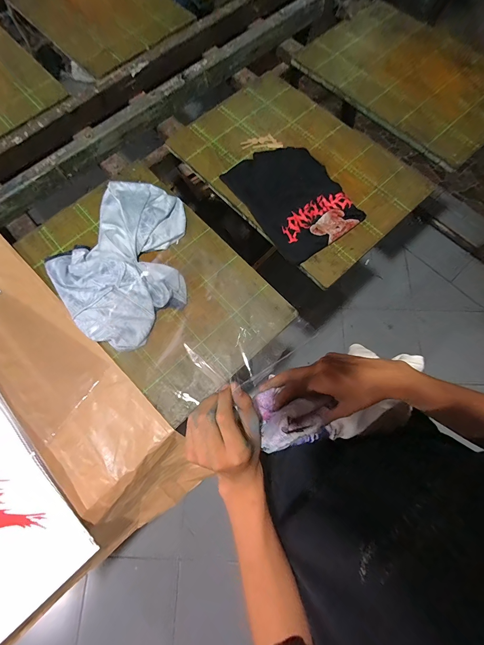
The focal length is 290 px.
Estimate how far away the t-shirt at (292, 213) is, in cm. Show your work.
Edge pixels: (256, 152), (330, 244)
True span ≈ 29.4 cm
Span in pixels = √((330 - 256)² + (244 - 152)²) = 118 px
Depth = focal length · true span / span in pixels = 290 · 29.4 / 118 = 72.3 cm
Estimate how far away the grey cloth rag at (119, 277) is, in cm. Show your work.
Edge pixels: (120, 180), (120, 351)
True span ≈ 39.2 cm
Span in pixels = 351 - 180 = 171 px
Depth = focal length · true span / span in pixels = 290 · 39.2 / 171 = 66.5 cm
